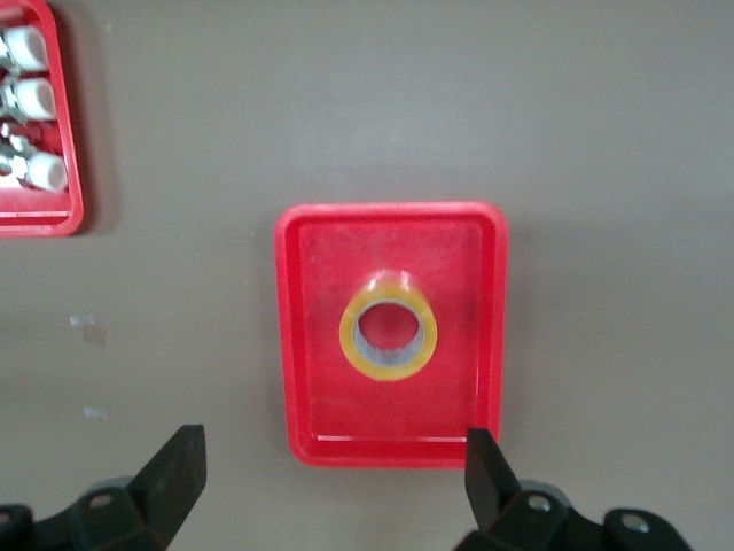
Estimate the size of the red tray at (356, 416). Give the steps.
Actual size ~ 32.6 cm
Opposite edges: (391, 203), (391, 466)
Size in pixels = 466 - 203 = 263 px
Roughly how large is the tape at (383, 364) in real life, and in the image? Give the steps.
Actual size ~ 11.4 cm
Opposite edges: (357, 291), (419, 370)
Size in pixels = sqrt((419 - 357)**2 + (370 - 291)**2) = 100 px
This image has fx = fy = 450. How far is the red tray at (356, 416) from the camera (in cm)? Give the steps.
Depth = focal length * actual size / size in pixels = 450 * 32.6 / 263 = 55.8 cm
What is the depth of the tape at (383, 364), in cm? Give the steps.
Depth = focal length * actual size / size in pixels = 450 * 11.4 / 100 = 51.3 cm
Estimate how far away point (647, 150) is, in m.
0.49
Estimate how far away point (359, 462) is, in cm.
55.9
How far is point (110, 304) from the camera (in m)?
0.57
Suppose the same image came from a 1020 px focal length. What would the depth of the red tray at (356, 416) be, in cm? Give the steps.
Depth = focal length * actual size / size in pixels = 1020 * 32.6 / 263 = 126.4 cm
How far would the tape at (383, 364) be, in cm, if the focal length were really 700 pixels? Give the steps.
Depth = focal length * actual size / size in pixels = 700 * 11.4 / 100 = 79.8 cm
